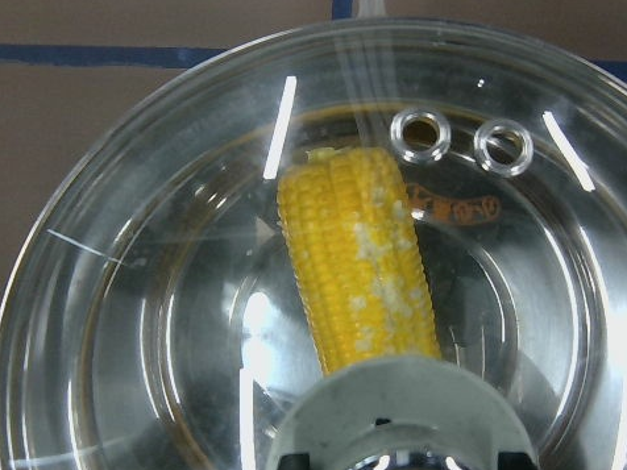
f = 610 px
Which lies at the greater depth: pixel x=84, y=57 or pixel x=431, y=119?
1: pixel x=431, y=119
2: pixel x=84, y=57
Answer: 2
Can you tell how far pixel x=177, y=354 is from the camera?
1: 2.125 meters
2: 0.550 meters
3: 0.280 meters
4: 1.081 meters
Answer: 3
How far does pixel x=390, y=15 lie from the point of view of this shot?
1: 0.309 meters
2: 0.666 meters
3: 0.454 meters
Answer: 1
